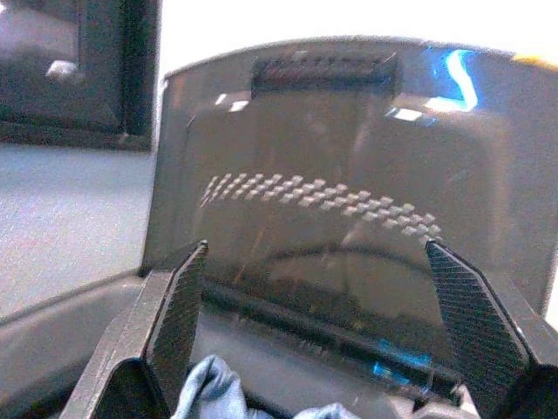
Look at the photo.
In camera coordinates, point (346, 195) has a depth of 34 centimetres.
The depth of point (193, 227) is 42 centimetres.
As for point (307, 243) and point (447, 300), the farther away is point (307, 243).
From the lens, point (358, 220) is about 33 centimetres away.
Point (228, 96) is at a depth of 40 centimetres.
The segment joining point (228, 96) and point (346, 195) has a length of 18 centimetres.
